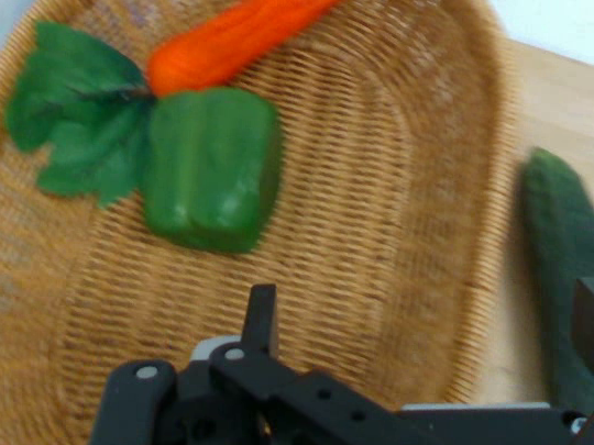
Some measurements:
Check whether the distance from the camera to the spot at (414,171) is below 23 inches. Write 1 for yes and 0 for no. 1
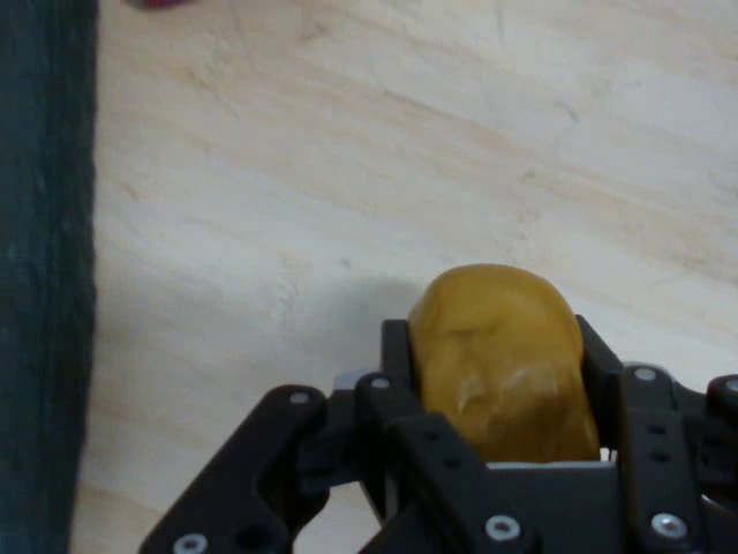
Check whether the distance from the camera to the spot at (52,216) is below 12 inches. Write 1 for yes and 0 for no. 1
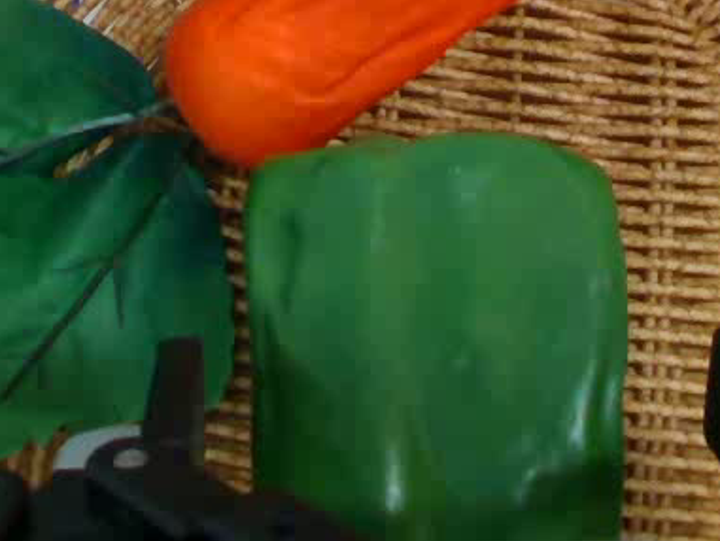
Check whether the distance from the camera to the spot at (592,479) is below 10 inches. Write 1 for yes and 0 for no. 1
